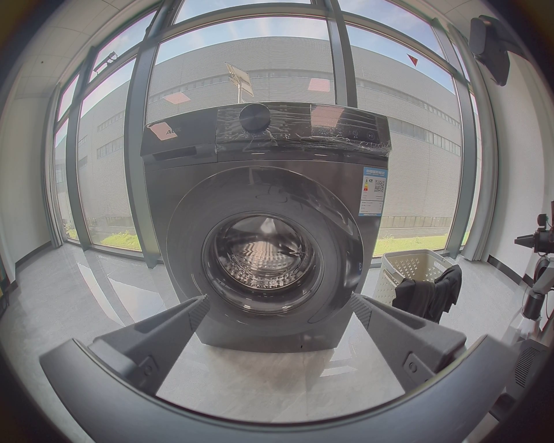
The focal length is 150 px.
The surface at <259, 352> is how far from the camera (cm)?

50.7

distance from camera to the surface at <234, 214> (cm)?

32.1

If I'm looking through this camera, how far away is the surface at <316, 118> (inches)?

10.0

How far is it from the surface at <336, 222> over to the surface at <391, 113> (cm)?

112.7

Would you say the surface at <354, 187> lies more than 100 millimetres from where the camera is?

yes

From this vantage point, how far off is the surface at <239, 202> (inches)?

12.0

